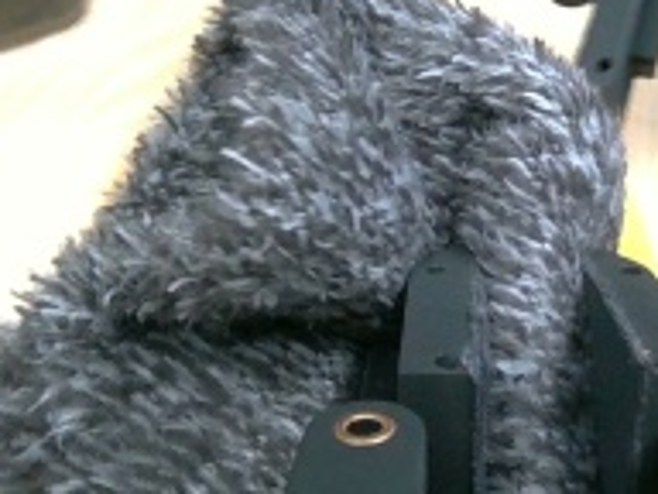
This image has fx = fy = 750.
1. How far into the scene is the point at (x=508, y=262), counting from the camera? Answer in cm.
9.1 centimeters.
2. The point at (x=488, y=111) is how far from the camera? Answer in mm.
89 millimeters from the camera.
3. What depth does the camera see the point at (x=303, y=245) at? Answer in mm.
88 millimeters, roughly.
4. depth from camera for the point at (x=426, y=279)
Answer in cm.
Depth: 9.0 centimeters.
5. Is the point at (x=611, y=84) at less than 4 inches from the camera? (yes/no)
No
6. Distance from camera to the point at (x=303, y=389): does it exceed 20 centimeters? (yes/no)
No
